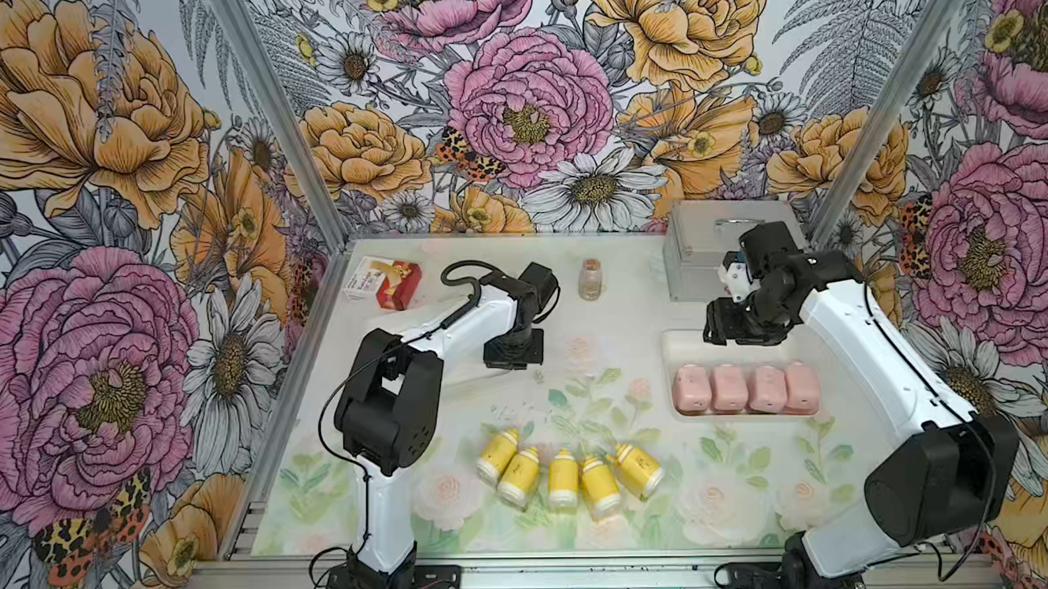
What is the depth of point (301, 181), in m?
1.10
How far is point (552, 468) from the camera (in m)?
0.80
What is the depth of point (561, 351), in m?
1.02
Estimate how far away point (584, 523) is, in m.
0.82
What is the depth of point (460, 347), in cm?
59.5
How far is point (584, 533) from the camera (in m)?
0.81
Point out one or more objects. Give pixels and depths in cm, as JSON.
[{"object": "small clear glass bottle", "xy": [590, 272], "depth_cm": 105.6}]
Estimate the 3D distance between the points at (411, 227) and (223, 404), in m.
0.57
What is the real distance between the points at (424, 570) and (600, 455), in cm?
33.4
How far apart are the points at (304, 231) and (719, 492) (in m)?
1.00
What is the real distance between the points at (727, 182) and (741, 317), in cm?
53.2
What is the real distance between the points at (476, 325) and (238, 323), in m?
0.54
